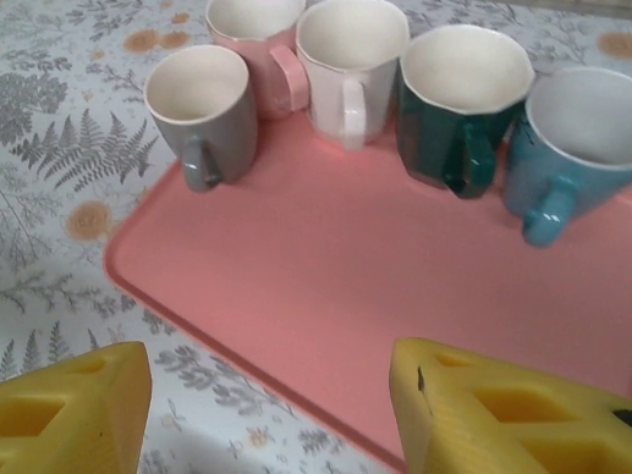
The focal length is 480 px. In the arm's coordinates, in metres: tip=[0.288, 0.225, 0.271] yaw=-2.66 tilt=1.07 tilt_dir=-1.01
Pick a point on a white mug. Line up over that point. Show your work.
White mug: pixel (349, 59)
Going straight down, the gripper lands at: (326, 469)
Gap right in the image ~ 0.046 m
Gap up in the image ~ 0.280 m
Image right, in the arm's axes = (cos(yaw), sin(yaw)) = (cos(-2.66), sin(-2.66)) = (-0.886, -0.463)
Image up, in the arm's axes = (-sin(yaw), cos(yaw)) = (0.463, -0.886)
Move = gap right * image right + gap up * image up = 0.046 * (-0.886, -0.463) + 0.280 * (0.463, -0.886) = (0.089, -0.269) m
Goal = tip + move = (0.288, 0.225) + (0.089, -0.269) = (0.377, -0.044) m
Distance to move = sqrt(0.089**2 + (-0.269)**2) = 0.283 m
Already lined up (within 0.02 m)? 0.283 >= 0.02, so no
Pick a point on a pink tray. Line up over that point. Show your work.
Pink tray: pixel (360, 254)
Going straight down, the gripper lands at: (326, 469)
Gap right in the image ~ 0.038 m
Gap up in the image ~ 0.144 m
Image right, in the arm's axes = (cos(yaw), sin(yaw)) = (cos(-2.66), sin(-2.66)) = (-0.886, -0.463)
Image up, in the arm's axes = (-sin(yaw), cos(yaw)) = (0.463, -0.886)
Move = gap right * image right + gap up * image up = 0.038 * (-0.886, -0.463) + 0.144 * (0.463, -0.886) = (0.033, -0.145) m
Goal = tip + move = (0.288, 0.225) + (0.033, -0.145) = (0.321, 0.080) m
Distance to move = sqrt(0.033**2 + (-0.145)**2) = 0.149 m
Already lined up (within 0.02 m)? 0.149 >= 0.02, so no
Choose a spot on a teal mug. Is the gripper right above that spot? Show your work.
Teal mug: pixel (577, 144)
Going straight down, the gripper lands at: (326, 469)
Gap right in the image ~ 0.197 m
Gap up in the image ~ 0.189 m
Image right, in the arm's axes = (cos(yaw), sin(yaw)) = (cos(-2.66), sin(-2.66)) = (-0.886, -0.463)
Image up, in the arm's axes = (-sin(yaw), cos(yaw)) = (0.463, -0.886)
Move = gap right * image right + gap up * image up = 0.197 * (-0.886, -0.463) + 0.189 * (0.463, -0.886) = (-0.087, -0.259) m
Goal = tip + move = (0.288, 0.225) + (-0.087, -0.259) = (0.201, -0.034) m
Distance to move = sqrt((-0.087)**2 + (-0.259)**2) = 0.273 m
Lined up (within 0.02 m)? 0.273 >= 0.02, so no
